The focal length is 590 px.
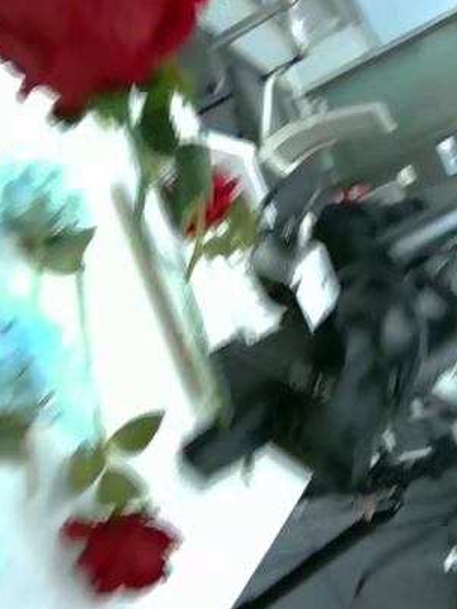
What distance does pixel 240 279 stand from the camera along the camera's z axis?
1031mm

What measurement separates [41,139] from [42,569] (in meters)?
0.450

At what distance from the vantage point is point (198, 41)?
149.52 inches

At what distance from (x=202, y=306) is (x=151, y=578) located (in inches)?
17.62

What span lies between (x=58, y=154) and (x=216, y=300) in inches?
13.63

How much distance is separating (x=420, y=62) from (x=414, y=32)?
11.07 inches

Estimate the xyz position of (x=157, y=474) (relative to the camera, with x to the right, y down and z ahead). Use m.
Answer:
(-0.077, 0.183, 0.641)

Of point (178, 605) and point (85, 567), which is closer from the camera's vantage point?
point (85, 567)

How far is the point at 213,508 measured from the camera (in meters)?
0.717

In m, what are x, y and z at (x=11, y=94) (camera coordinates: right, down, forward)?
(-0.242, -0.235, 0.639)

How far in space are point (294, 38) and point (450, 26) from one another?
2.434m

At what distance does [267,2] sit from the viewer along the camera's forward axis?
2.500 meters

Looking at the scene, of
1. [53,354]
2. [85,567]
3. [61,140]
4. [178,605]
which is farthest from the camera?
[61,140]

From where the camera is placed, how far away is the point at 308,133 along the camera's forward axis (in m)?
2.587

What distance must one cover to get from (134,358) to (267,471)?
32.2 cm

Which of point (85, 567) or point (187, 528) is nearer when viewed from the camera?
point (85, 567)

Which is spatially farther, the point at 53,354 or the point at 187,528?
the point at 187,528

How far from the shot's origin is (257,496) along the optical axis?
82.6 centimetres

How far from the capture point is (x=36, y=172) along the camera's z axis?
52.3 centimetres

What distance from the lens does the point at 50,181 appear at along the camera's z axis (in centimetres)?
53.6

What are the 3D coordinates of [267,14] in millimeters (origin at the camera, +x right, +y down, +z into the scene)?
(174, -1291, 2582)

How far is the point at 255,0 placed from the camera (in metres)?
2.401

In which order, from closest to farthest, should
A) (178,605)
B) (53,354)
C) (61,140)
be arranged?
(53,354) < (178,605) < (61,140)
